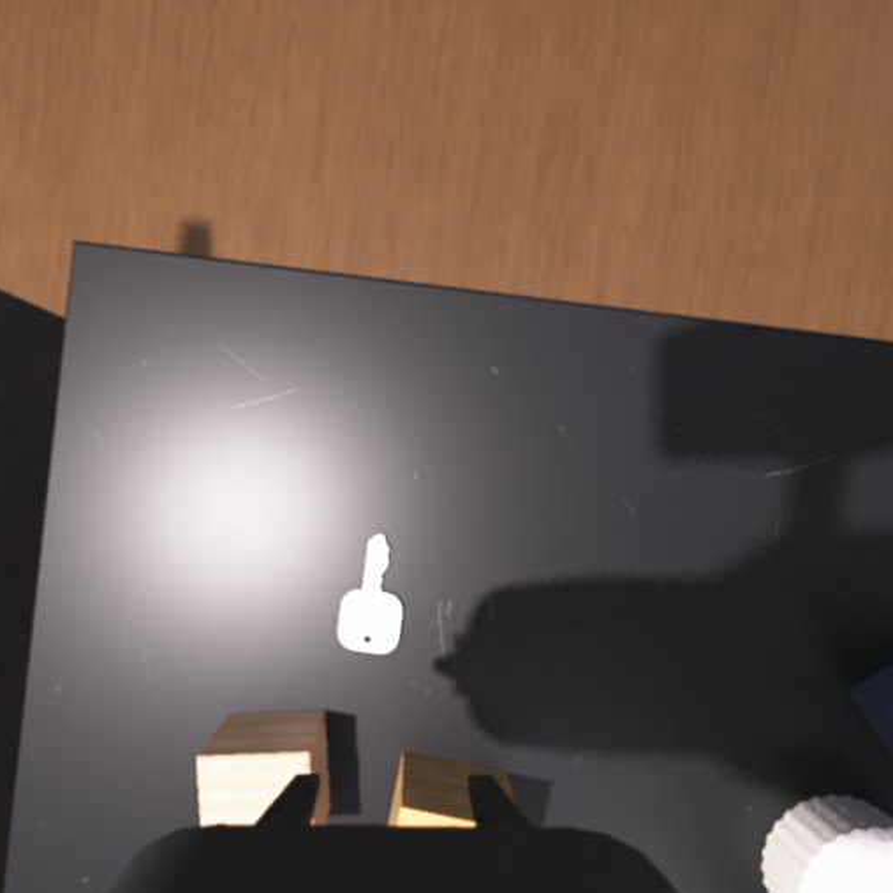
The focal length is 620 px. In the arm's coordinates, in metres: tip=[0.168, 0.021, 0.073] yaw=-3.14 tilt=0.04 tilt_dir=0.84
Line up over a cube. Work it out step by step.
Cube: at (261, 765)
Going straight down, the gripper lands at: (401, 660)
Gap right in the picture ≈ -0.050 m
Gap up in the picture ≈ -0.026 m
Picture right, in the arm's axes = (cos(yaw), sin(yaw)) = (cos(-3.14), sin(-3.14)) = (-1.000, -0.002)
Picture up, in the arm's axes = (-sin(yaw), cos(yaw)) = (0.002, -1.000)
Move = gap right × picture right + gap up × picture up = -0.050 × (-1.000, -0.002) + (-0.026) × (0.002, -1.000) = (0.050, 0.026) m
Goal = tip + move = (0.168, 0.021) + (0.050, 0.026) = (0.218, 0.047) m
Distance to move = √(0.050² + 0.026²) = 0.056 m
Lined up to begin with (within 0.02 m)? 0.056 ≥ 0.02, so no
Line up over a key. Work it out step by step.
Key: at (370, 608)
Going straight down, the gripper lands at: (401, 660)
Gap right in the picture ≈ -0.013 m
Gap up in the picture ≈ 0.023 m
Picture right, in the arm's axes = (cos(yaw), sin(yaw)) = (cos(-3.14), sin(-3.14)) = (-1.000, -0.002)
Picture up, in the arm's axes = (-sin(yaw), cos(yaw)) = (0.002, -1.000)
Move = gap right × picture right + gap up × picture up = -0.013 × (-1.000, -0.002) + 0.023 × (0.002, -1.000) = (0.013, -0.023) m
Goal = tip + move = (0.168, 0.021) + (0.013, -0.023) = (0.181, -0.002) m
Distance to move = √(0.013² + (-0.023)²) = 0.026 m
Lined up to begin with (within 0.02 m)? 0.026 ≥ 0.02, so no
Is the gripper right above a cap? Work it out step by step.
Cap: at (835, 881)
Going straight down, the gripper lands at: (401, 660)
Gap right in the picture ≈ 0.168 m
Gap up in the picture ≈ -0.074 m
Picture right, in the arm's axes = (cos(yaw), sin(yaw)) = (cos(-3.14), sin(-3.14)) = (-1.000, -0.002)
Picture up, in the arm's axes = (-sin(yaw), cos(yaw)) = (0.002, -1.000)
Move = gap right × picture right + gap up × picture up = 0.168 × (-1.000, -0.002) + (-0.074) × (0.002, -1.000) = (-0.168, 0.074) m
Goal = tip + move = (0.168, 0.021) + (-0.168, 0.074) = (0.000, 0.095) m
Distance to move = √((-0.168)² + 0.074²) = 0.184 m
Lined up (within 0.02 m)? 0.184 ≥ 0.02, so no
